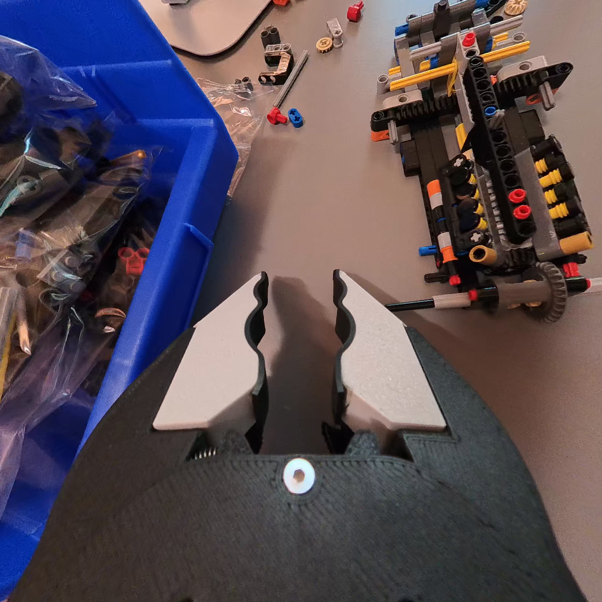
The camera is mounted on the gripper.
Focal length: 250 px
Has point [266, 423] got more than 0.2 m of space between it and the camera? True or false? False
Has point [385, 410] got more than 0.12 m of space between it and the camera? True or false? False
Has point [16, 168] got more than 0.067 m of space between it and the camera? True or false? True
